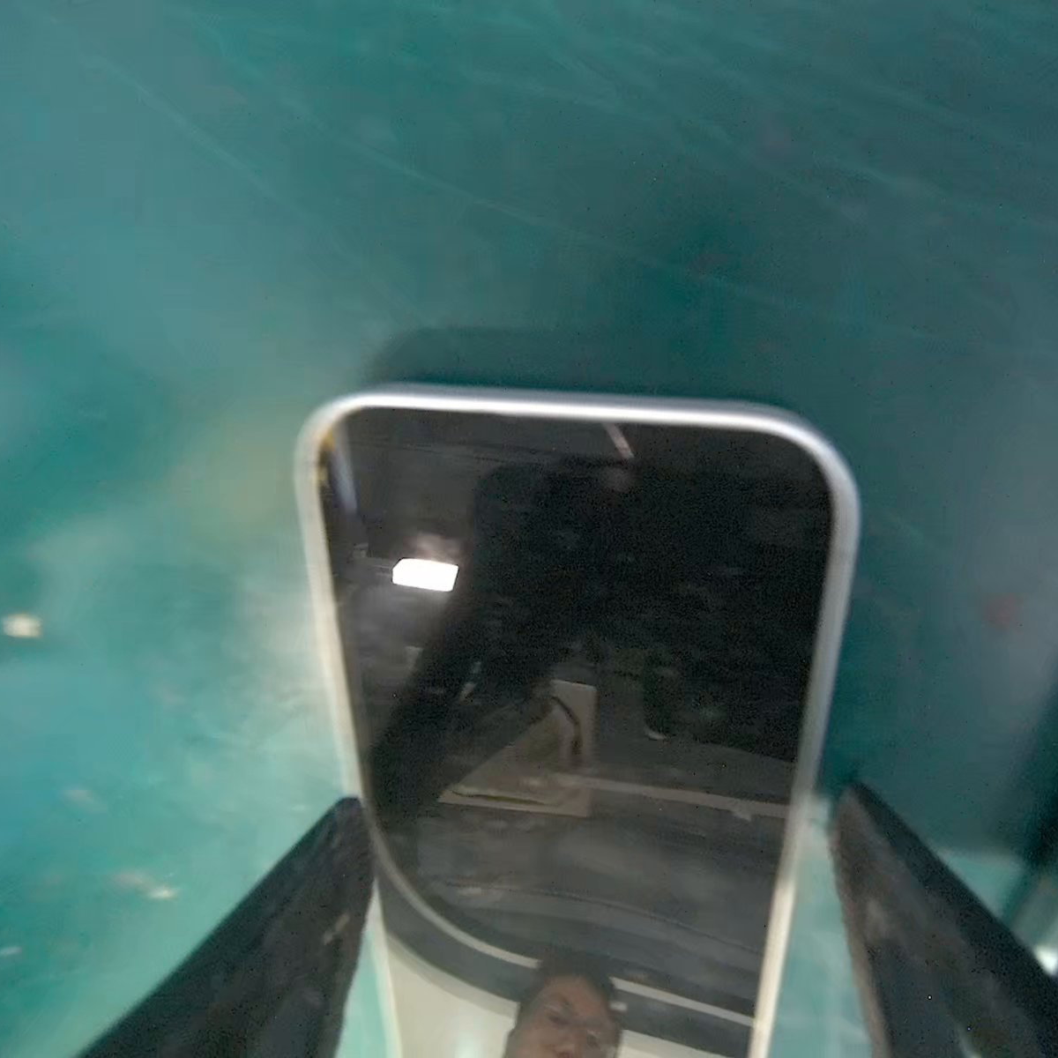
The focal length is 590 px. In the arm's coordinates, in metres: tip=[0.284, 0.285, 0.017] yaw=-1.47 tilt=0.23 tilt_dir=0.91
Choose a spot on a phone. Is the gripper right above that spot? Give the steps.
Phone: at (581, 640)
Going straight down, the gripper lands at: (588, 832)
Error right in the image: about -0.002 m
Error up in the image: about 0.034 m
Image right, in the arm's axes = (cos(yaw), sin(yaw)) = (cos(-1.47), sin(-1.47)) = (0.101, -0.995)
Image up, in the arm's axes = (-sin(yaw), cos(yaw)) = (0.995, 0.101)
Move = error right * image right + error up * image up = -0.002 * (0.101, -0.995) + 0.034 * (0.995, 0.101) = (0.034, 0.005) m
Goal = tip + move = (0.284, 0.285) + (0.034, 0.005) = (0.318, 0.290) m
Length of the move = sqrt(0.034^2 + 0.005^2) = 0.034 m
Lined up (within 0.02 m)? 0.034 >= 0.02, so no
